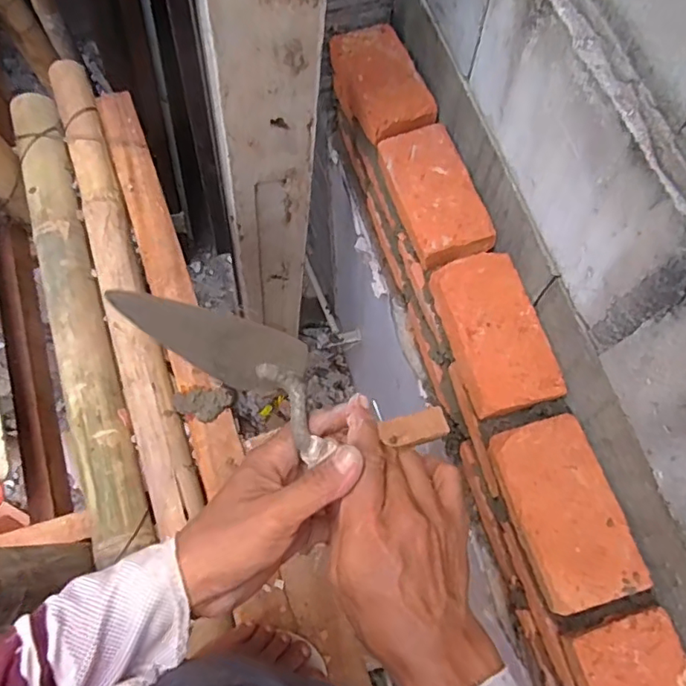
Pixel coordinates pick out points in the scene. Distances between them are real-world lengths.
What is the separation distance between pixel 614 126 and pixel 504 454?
36.0cm

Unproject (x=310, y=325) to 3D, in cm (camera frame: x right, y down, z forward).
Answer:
(-13.2, -7.1, 225.0)

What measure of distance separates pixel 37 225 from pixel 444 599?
0.744m

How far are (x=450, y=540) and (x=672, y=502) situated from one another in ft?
1.085

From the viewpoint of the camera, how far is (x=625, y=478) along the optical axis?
603 mm

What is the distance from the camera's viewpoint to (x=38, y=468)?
766mm

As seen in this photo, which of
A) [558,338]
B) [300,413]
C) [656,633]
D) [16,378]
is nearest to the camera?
[300,413]

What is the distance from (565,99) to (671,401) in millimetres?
298

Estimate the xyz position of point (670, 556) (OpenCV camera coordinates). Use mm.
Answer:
(333, 218, 561)

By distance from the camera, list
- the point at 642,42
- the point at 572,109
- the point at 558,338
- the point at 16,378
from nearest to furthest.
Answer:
1. the point at 642,42
2. the point at 572,109
3. the point at 558,338
4. the point at 16,378

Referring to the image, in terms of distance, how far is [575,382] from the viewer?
66.2 cm

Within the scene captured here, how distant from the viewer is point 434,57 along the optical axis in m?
0.813

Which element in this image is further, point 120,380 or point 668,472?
point 120,380

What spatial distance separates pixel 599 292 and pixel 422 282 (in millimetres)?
285

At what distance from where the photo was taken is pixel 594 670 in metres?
0.558

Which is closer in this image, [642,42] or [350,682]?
[642,42]

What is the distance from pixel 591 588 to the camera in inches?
23.22

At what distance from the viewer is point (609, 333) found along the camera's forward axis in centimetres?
56.1

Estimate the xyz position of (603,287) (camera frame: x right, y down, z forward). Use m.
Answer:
(0.258, -0.055, 0.546)

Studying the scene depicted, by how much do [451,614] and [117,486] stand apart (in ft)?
1.536

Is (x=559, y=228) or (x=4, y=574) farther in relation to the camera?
(x=559, y=228)

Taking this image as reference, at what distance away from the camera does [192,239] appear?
204.8 cm

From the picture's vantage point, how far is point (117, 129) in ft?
2.795
